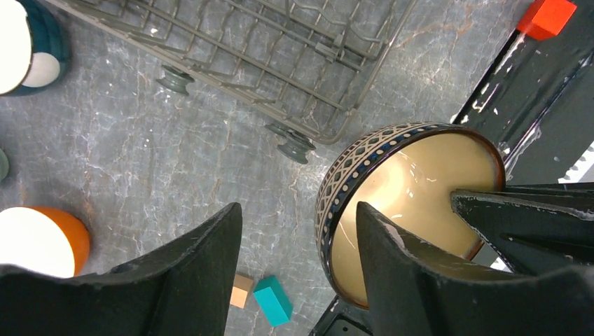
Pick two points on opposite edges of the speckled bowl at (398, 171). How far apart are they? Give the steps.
Real size ≈ 10.4 cm
Edges: (317, 244), (500, 157)
Size in the image = √((500 - 317)² + (244 - 157)²) = 203 px
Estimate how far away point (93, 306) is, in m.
0.046
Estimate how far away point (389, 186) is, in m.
0.196
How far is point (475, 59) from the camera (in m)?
0.290
